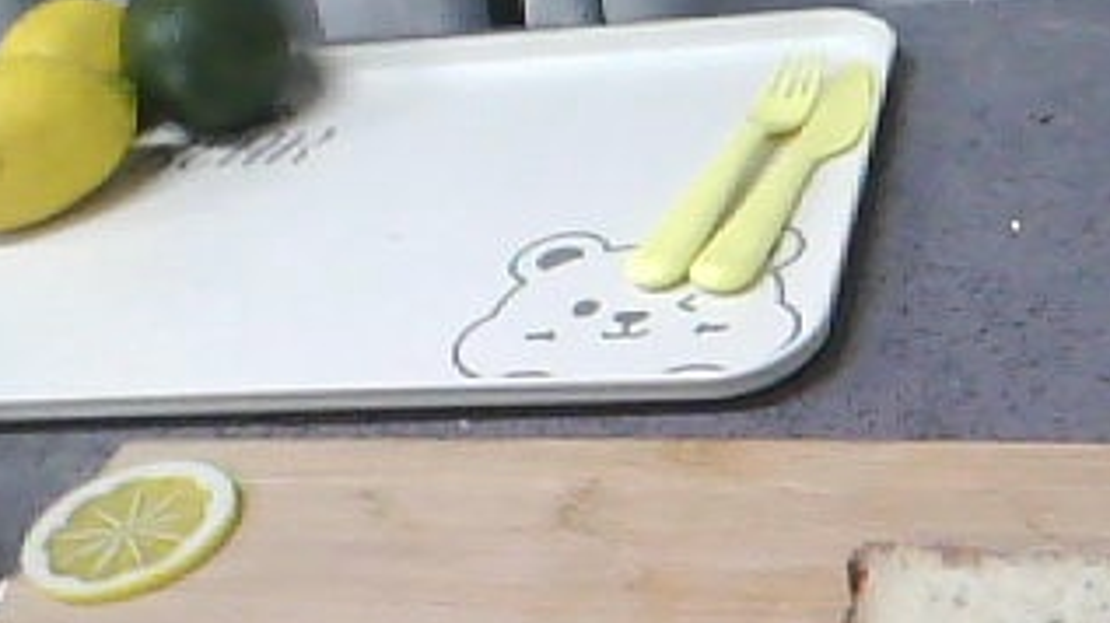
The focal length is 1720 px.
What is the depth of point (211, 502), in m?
0.481
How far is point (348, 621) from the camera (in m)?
0.439
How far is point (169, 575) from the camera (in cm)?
46.1
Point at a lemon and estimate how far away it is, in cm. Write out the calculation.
Pixel: (141, 526)
Endpoints: (27, 570), (237, 492)
Size in pixels = √((237 − 27)² + (570 − 492)²) = 224 px
Real size ≈ 5.8 cm
Depth = focal length × real size / size in pixels = 1720 × 5.8 / 224 = 44.5 cm
